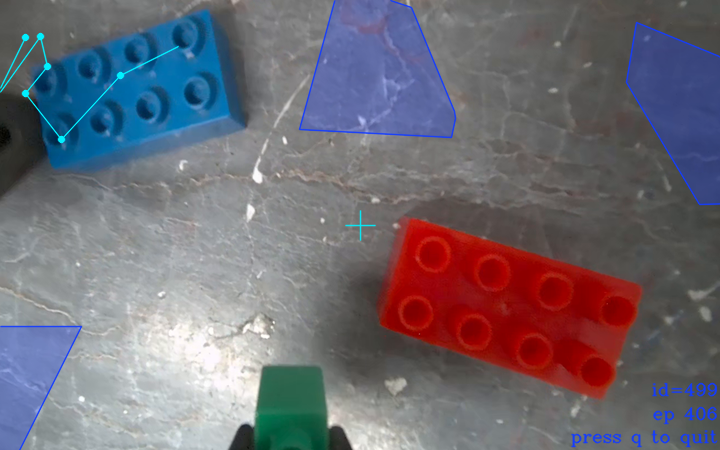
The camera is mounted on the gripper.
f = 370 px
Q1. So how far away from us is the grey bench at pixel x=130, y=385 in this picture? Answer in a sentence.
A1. From where the picture was taken, the grey bench at pixel x=130, y=385 is about 12.4 centimeters away.

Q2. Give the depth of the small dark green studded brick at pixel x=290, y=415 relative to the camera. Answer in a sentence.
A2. The distance from the camera to the small dark green studded brick at pixel x=290, y=415 comes out to 7.8 centimeters.

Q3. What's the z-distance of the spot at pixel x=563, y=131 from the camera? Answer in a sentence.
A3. The estimated depth of the spot at pixel x=563, y=131 from the camera is 12.6 centimeters.

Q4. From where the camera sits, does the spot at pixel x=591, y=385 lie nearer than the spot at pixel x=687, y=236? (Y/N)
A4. Y

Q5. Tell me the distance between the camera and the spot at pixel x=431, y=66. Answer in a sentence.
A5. In this image, the depth of the spot at pixel x=431, y=66 is roughly 12.3 centimeters.

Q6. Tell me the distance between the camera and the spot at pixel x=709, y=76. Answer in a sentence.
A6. From the lens, the spot at pixel x=709, y=76 is about 12.7 centimeters away.

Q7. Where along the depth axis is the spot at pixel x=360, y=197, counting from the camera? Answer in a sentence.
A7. Relative to the camera, the spot at pixel x=360, y=197 sits at a depth of 12.4 centimeters.

